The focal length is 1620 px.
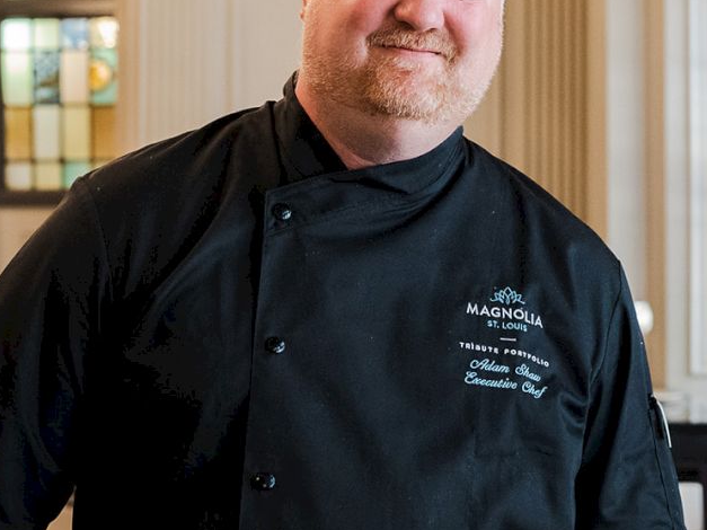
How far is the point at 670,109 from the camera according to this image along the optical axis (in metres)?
6.53

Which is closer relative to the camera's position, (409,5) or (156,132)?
(409,5)

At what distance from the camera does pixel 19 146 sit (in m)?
8.42

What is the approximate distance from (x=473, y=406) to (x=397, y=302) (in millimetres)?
123

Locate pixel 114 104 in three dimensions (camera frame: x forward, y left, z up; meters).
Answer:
(8.38, 1.25, 0.84)

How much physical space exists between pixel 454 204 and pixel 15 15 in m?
7.13

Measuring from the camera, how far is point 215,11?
7.79m

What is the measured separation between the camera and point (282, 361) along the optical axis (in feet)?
5.00

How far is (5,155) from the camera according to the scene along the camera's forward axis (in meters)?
8.43

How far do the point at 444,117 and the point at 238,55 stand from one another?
6.33 meters

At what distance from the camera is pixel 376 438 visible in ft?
5.05

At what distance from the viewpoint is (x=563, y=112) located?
25.3 feet

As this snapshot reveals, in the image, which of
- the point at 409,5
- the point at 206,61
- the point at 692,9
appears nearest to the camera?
the point at 409,5

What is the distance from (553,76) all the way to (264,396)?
251 inches

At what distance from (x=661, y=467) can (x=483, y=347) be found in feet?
0.83

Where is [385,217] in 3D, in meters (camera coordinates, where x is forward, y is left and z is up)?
(1.61, -0.03, 0.05)

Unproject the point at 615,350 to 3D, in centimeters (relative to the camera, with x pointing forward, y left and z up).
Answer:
(169, -27, -9)

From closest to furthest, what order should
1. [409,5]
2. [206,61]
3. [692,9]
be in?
[409,5] < [692,9] < [206,61]

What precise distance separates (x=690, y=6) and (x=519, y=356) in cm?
515

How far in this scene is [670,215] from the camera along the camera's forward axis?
21.5ft

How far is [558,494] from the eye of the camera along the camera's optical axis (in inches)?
63.5

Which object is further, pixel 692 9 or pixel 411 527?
pixel 692 9
